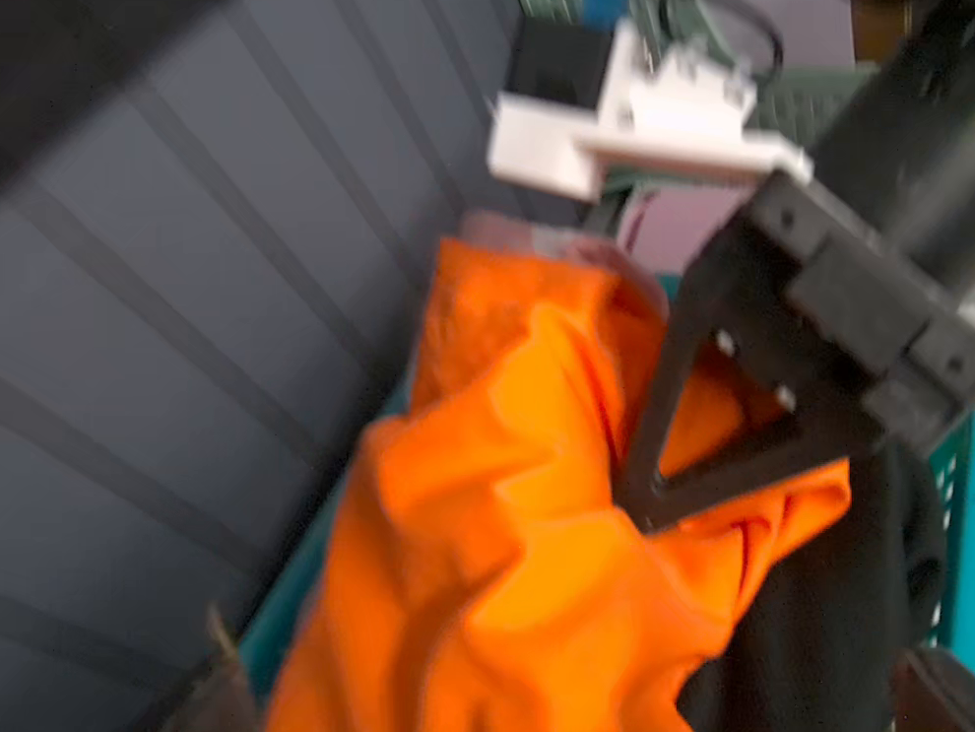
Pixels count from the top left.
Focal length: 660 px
The orange shorts at <522, 586>: how far in front of the fingers, along the direction the hand points? Reply in plain English. Answer: The orange shorts at <522, 586>: 5.2 centimetres.
Please say whether the black shorts at <809, 638> lies to the right of the robot's hand. Answer: yes
Which side of the fingers is the orange shorts at <522, 586> on, and how far over? Reply in plain English. Answer: For the orange shorts at <522, 586>: 1.1 centimetres left.
Robot, how far forward along the gripper's axis is the black shorts at <809, 638> from your fingertips? Reply in plain English. Answer: Around 5.8 centimetres forward.
